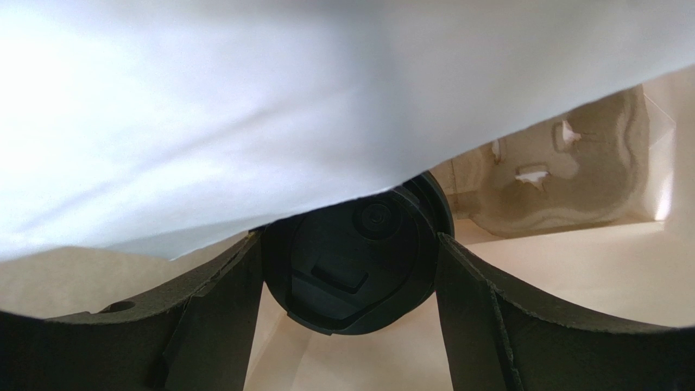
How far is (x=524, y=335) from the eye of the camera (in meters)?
0.070

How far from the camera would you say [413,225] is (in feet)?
0.445

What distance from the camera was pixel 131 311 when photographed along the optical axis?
0.068 metres

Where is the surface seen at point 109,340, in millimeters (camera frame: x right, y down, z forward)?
(-36, 21, 52)

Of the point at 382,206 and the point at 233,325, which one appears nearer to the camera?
the point at 233,325

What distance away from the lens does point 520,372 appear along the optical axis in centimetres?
7.2

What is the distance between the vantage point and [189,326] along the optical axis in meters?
0.076

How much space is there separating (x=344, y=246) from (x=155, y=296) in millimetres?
72

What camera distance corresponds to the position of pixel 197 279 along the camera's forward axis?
0.092 metres

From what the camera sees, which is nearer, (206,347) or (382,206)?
(206,347)

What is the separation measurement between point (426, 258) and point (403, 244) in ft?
0.037

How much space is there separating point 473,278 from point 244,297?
7.2 cm

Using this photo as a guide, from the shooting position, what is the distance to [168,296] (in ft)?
0.264

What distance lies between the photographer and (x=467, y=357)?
104mm

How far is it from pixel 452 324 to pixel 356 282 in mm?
42

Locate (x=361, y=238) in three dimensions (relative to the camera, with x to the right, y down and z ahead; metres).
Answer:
(0.003, 0.016, 0.138)

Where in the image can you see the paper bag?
[244, 98]

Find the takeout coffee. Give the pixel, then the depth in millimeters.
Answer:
(351, 281), 144 millimeters

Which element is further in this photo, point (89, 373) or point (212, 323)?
point (212, 323)
